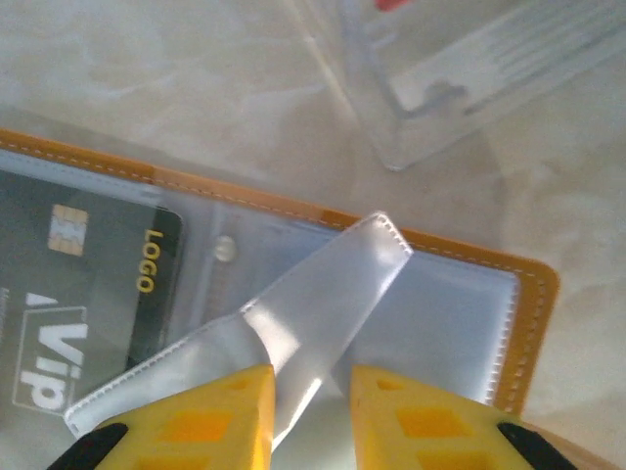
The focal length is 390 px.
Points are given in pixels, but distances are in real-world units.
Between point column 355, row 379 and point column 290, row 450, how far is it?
0.028m
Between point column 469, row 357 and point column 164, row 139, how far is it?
0.094m
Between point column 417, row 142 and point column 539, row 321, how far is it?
0.054m
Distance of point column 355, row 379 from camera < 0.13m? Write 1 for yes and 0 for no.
1
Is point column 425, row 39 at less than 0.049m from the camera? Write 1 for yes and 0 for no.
0
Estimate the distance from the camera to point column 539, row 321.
0.095m
